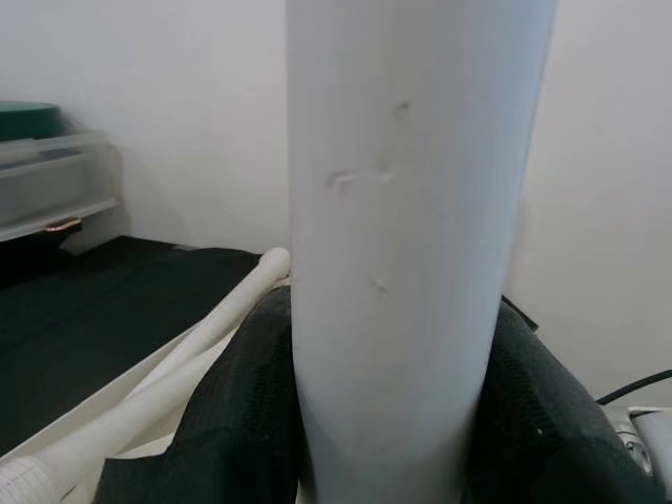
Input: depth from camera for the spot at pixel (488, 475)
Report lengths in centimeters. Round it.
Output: 6
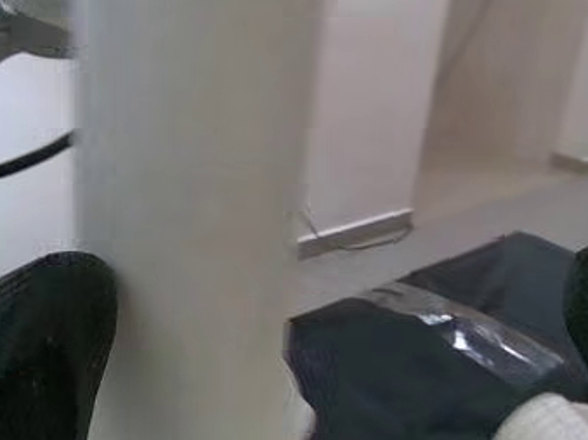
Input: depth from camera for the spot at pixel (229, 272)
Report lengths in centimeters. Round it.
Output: 10
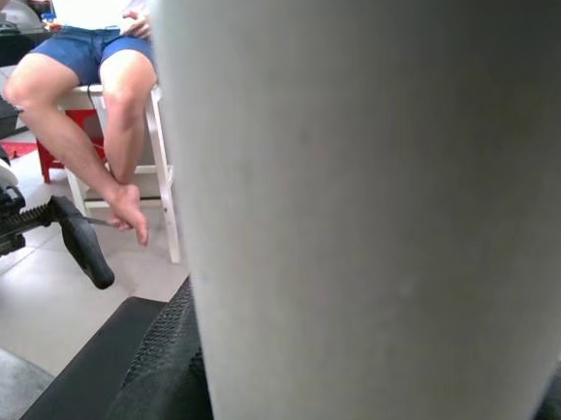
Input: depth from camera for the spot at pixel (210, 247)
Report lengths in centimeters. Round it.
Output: 6
